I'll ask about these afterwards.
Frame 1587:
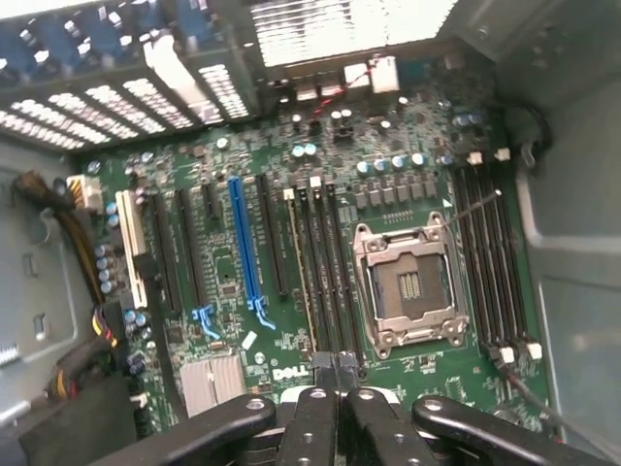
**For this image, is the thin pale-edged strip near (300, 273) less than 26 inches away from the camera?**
yes

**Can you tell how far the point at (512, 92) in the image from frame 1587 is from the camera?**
11 inches

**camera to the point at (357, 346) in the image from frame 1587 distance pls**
11 inches

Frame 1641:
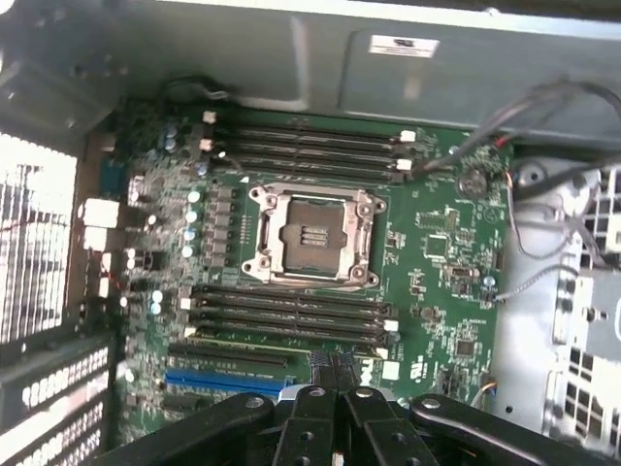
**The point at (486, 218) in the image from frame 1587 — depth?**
11 inches

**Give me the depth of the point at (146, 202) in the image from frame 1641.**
12 inches

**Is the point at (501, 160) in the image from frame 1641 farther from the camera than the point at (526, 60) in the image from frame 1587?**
yes

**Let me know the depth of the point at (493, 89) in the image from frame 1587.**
11 inches

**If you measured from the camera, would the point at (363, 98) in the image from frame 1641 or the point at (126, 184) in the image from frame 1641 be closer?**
the point at (363, 98) in the image from frame 1641

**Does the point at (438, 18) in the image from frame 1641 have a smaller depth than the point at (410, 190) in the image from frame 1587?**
yes

